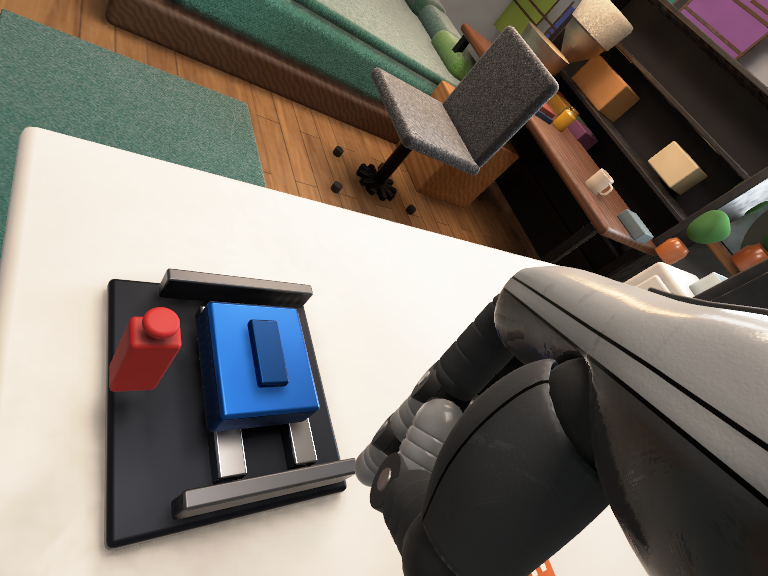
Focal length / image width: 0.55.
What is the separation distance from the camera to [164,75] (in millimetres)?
1846

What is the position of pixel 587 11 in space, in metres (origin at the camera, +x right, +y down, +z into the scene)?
(1.131, -1.537, 2.410)

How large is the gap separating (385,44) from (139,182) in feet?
7.13

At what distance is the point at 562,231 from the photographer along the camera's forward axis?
9.093 feet

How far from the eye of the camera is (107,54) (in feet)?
5.61

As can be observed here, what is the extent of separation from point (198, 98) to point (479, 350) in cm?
212.8

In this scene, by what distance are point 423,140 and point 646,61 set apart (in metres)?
1.93

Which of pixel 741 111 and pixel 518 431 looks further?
pixel 741 111

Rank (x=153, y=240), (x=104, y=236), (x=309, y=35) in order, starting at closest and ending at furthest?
(x=104, y=236) < (x=153, y=240) < (x=309, y=35)

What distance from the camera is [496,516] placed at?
0.261 feet

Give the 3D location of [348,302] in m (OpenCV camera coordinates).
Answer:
(-0.054, 0.022, 0.660)

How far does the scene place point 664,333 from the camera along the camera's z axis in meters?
0.07

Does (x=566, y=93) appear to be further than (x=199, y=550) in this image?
Yes

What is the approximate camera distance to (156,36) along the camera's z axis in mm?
1920

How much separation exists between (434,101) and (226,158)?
3.625 ft

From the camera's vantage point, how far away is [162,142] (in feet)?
5.32

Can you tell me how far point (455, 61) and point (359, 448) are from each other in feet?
9.24

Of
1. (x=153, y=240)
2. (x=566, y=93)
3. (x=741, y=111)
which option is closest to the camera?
(x=153, y=240)

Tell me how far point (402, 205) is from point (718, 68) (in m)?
1.95

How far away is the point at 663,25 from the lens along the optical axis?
2.70 metres

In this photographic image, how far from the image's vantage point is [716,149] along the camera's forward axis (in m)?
2.19

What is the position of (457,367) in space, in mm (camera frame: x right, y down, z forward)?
(24, 26, 140)

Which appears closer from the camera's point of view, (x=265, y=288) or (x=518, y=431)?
(x=518, y=431)
